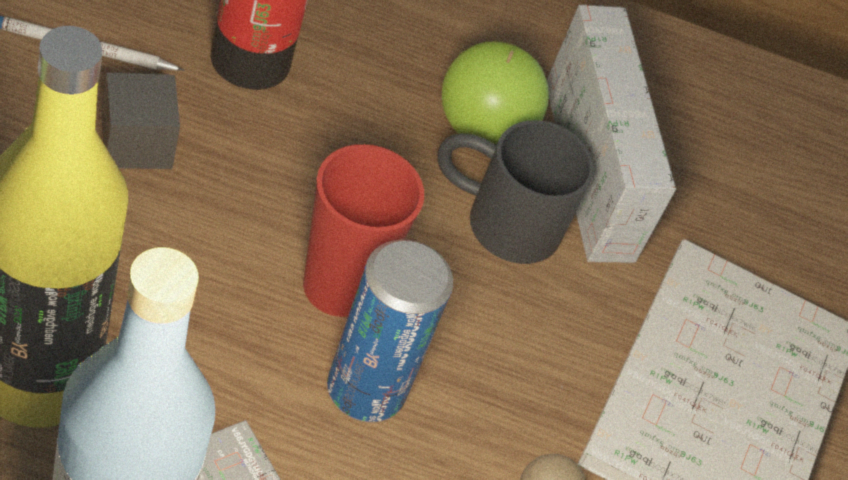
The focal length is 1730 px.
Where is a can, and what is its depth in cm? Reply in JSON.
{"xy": [389, 329], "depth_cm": 102.6}
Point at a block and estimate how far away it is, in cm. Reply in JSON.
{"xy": [141, 120], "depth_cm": 115.8}
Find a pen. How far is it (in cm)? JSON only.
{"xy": [107, 48], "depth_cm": 123.9}
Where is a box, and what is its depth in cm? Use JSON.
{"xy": [611, 133], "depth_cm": 119.3}
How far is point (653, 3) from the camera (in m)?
1.64
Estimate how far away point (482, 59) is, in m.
1.23
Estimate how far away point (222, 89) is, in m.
1.25
